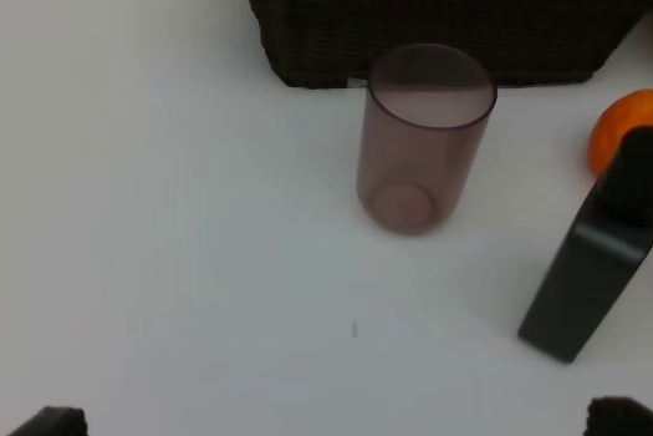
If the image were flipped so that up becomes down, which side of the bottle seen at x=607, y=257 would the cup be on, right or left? Left.
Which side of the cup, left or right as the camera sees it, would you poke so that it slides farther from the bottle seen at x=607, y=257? Right.
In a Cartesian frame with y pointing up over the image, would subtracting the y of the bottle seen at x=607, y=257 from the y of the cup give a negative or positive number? Positive.
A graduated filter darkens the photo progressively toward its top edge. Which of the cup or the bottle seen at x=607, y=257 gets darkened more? The cup.
